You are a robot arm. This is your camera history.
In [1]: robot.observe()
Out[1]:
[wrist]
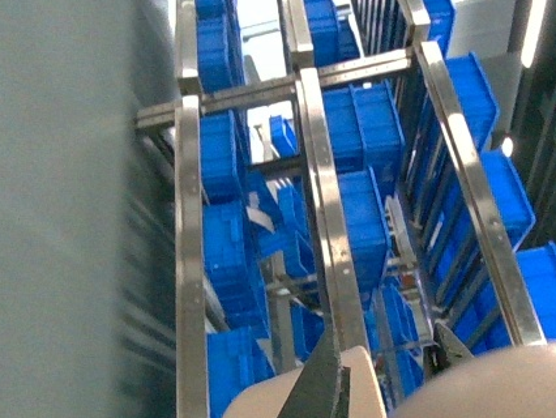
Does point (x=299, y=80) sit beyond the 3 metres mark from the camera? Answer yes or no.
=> no
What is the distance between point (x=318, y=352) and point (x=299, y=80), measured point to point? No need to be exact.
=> 2.3 metres
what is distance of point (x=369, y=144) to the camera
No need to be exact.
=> 2.1 metres
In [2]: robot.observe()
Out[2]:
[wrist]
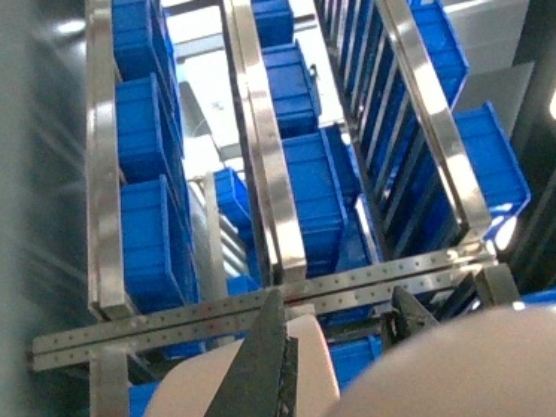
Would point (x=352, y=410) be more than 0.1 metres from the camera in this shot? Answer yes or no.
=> no
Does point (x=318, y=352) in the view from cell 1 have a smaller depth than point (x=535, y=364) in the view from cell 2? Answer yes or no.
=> no
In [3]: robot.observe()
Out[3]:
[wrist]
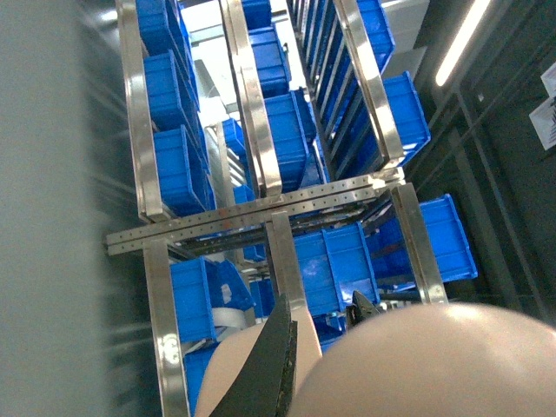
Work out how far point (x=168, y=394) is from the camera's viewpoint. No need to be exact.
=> 1.4 metres
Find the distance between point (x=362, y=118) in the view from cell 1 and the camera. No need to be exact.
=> 2.2 metres
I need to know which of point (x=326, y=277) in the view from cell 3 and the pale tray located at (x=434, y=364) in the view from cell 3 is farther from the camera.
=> point (x=326, y=277) in the view from cell 3
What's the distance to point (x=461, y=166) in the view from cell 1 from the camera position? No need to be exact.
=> 1.9 metres
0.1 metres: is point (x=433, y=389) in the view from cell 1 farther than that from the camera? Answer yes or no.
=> no
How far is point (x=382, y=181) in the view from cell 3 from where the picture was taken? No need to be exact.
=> 1.6 metres
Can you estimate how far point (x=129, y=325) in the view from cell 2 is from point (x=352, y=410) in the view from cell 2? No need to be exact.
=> 1.9 metres
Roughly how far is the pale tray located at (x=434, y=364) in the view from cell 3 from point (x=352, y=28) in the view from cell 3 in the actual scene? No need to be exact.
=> 1.9 metres
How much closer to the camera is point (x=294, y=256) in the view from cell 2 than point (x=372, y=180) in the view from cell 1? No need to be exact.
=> 0.3 metres
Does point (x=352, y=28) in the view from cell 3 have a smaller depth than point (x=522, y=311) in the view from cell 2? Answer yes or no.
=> no
